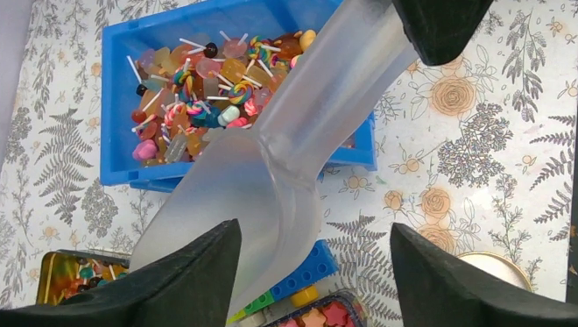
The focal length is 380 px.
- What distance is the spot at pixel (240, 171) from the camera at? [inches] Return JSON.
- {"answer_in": 5.1}
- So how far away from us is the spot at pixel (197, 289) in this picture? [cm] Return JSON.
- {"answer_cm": 10.0}
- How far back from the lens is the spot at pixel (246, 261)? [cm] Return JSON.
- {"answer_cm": 13.3}
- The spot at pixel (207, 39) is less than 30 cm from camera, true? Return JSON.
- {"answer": false}
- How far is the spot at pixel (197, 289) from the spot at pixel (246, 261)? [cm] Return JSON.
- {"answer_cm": 3.4}
